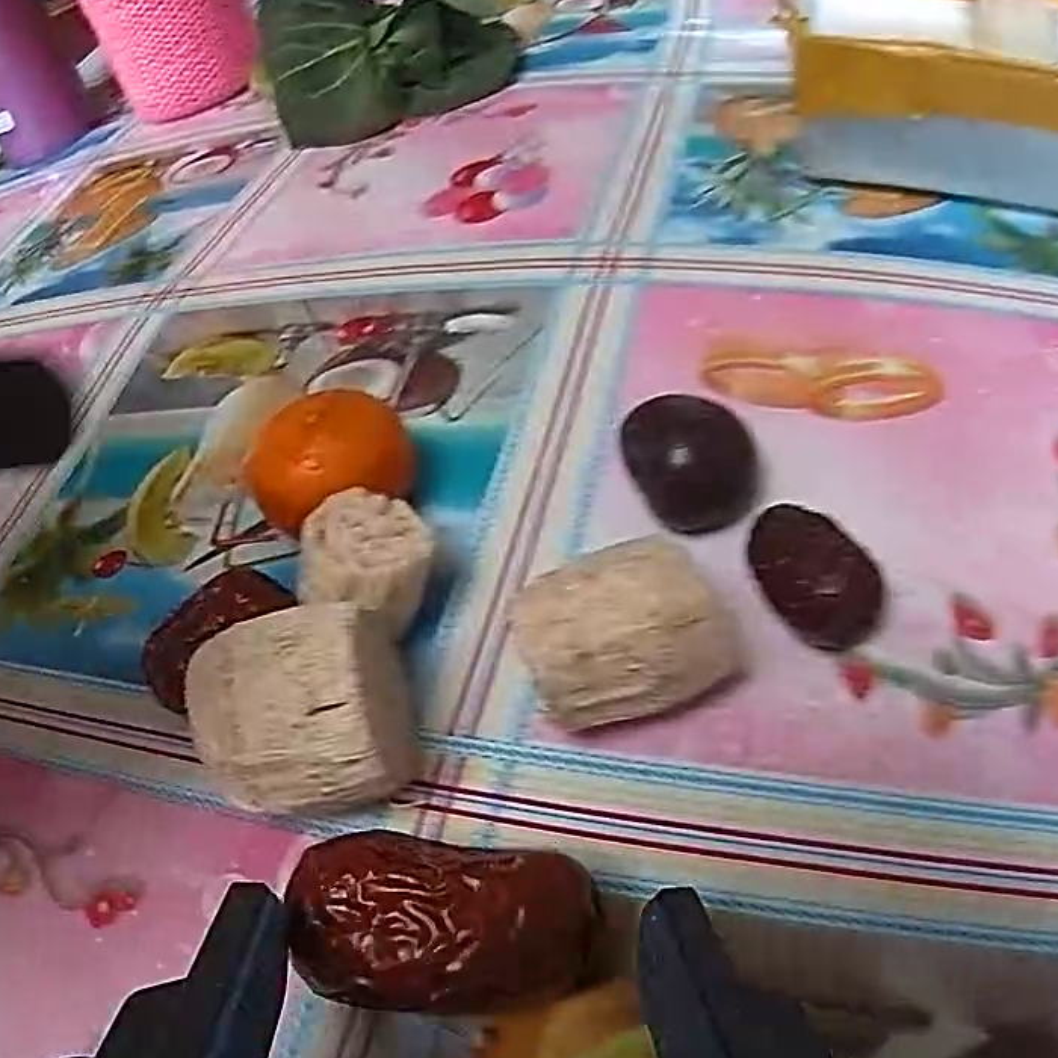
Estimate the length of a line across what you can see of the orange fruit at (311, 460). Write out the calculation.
Physical size ≈ 3.3 cm
Endpoints: (248, 484), (403, 426)
Apparent size = √((403 − 248)² + (484 − 426)²) = 165 px
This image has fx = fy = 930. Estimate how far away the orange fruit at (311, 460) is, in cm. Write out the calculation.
Depth = focal length × physical size / apparent size = 930 × 3.3 / 165 = 18.6 cm
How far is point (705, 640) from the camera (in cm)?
13.8
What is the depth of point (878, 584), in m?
0.141
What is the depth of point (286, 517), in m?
0.181
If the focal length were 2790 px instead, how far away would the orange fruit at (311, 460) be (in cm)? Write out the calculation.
Depth = focal length × physical size / apparent size = 2790 × 3.3 / 165 = 55.8 cm
